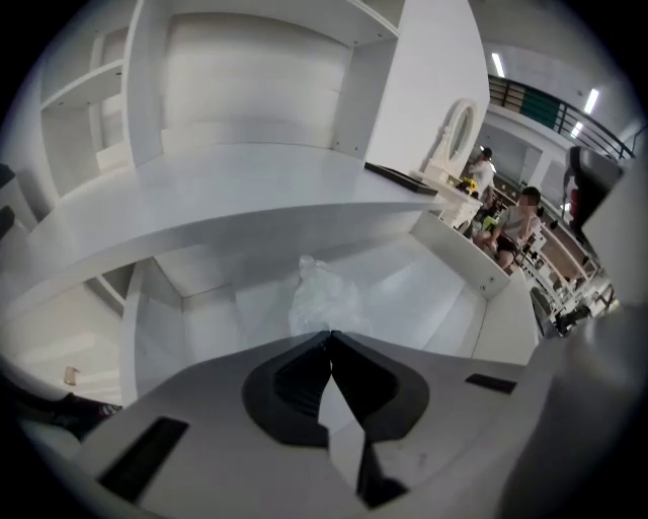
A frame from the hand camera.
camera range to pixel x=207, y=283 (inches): 6.2
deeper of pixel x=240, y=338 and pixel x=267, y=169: pixel x=267, y=169
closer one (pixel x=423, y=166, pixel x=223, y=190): pixel x=223, y=190
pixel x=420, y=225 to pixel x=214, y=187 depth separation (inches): 10.7
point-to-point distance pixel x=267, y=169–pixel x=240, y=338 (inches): 8.0
